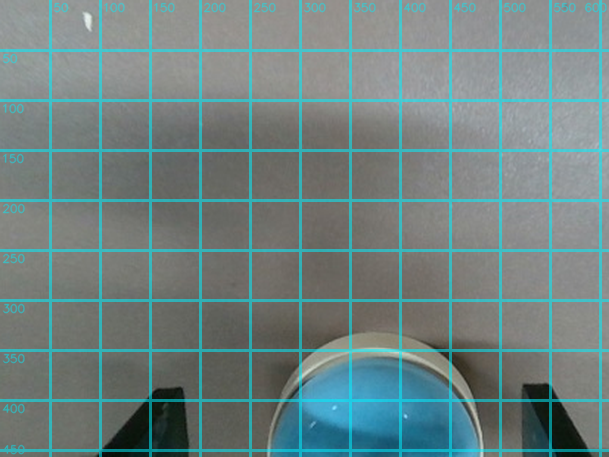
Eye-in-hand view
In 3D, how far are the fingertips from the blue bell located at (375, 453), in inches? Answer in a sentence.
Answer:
The gap is 1.0 inches.
